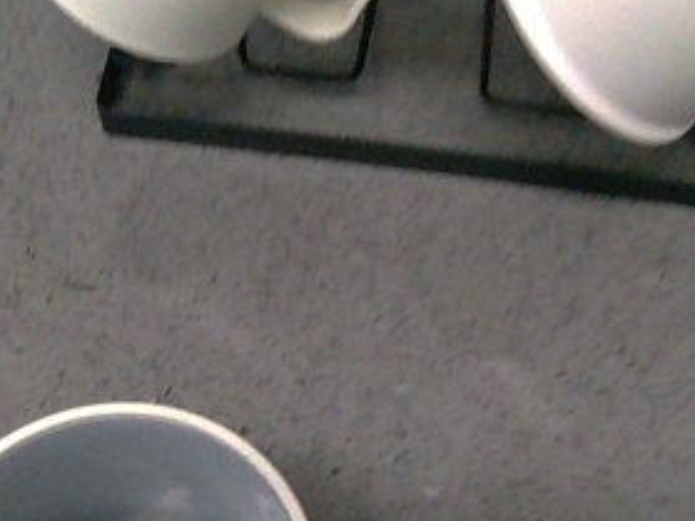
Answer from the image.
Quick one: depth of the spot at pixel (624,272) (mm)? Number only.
344

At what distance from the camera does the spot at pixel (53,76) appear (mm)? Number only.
383

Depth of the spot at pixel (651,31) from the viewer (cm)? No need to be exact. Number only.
27

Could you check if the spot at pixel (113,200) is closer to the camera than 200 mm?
No.

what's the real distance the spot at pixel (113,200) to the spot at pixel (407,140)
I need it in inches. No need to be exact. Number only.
4

